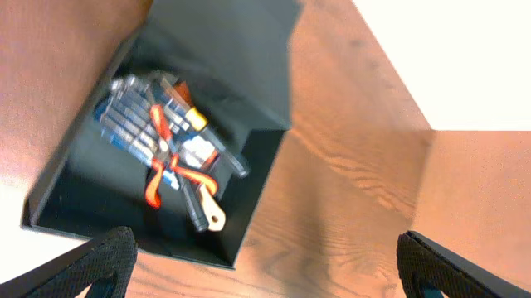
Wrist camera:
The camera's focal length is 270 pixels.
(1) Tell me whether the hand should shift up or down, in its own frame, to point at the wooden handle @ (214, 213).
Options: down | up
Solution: down
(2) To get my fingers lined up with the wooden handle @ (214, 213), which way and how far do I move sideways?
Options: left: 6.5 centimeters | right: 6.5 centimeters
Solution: left: 6.5 centimeters
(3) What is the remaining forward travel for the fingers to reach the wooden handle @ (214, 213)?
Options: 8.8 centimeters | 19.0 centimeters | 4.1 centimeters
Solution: 19.0 centimeters
